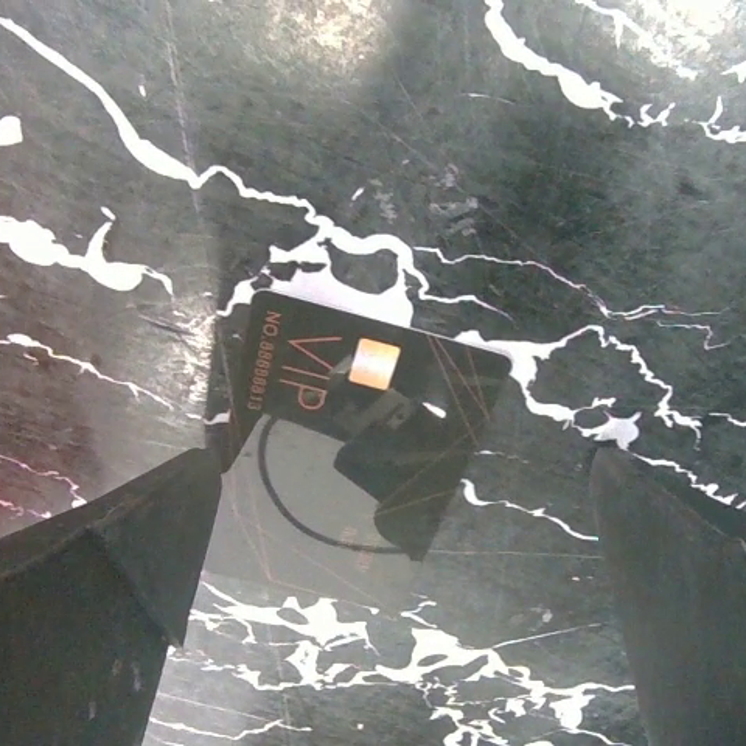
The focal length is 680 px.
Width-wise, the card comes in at 5.4 cm.
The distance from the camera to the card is 14.3 cm.
